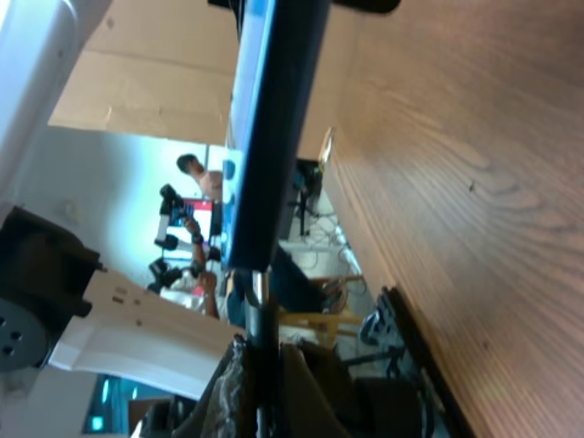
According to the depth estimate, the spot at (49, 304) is 24.1 cm from the camera.
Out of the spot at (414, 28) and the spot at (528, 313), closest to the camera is the spot at (528, 313).
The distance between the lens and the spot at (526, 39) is 34.0 cm.
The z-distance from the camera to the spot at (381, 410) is 36.5 cm.
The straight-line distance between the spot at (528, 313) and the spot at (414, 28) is 39.5 cm.
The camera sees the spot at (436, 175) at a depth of 45.3 cm.
